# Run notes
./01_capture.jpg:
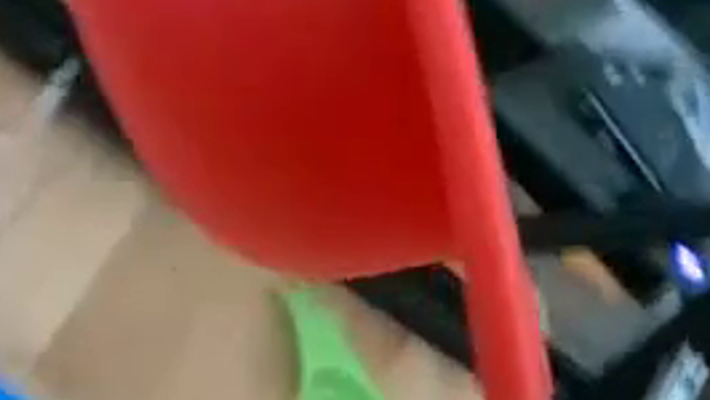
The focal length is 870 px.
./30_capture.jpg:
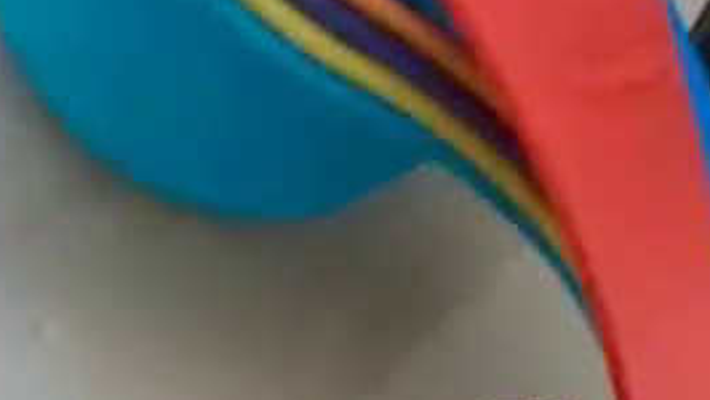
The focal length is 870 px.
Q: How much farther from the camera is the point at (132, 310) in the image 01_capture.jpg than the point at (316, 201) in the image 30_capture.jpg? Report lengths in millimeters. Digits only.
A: 290
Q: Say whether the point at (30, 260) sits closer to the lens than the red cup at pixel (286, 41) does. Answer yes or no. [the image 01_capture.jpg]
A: no
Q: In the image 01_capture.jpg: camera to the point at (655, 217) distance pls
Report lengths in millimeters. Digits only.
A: 522
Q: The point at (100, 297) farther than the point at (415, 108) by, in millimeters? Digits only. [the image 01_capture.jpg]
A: 343
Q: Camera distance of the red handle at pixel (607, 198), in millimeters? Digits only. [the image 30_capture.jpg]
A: 108
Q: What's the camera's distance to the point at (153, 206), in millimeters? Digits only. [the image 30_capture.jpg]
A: 144
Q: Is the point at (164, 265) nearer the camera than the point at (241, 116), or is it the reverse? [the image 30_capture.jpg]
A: point at (241, 116)
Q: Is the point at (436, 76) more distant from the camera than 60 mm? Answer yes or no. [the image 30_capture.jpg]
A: yes
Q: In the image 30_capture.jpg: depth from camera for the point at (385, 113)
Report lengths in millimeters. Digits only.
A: 104
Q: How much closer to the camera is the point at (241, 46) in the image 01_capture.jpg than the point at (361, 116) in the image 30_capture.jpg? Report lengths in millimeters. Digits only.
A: 21
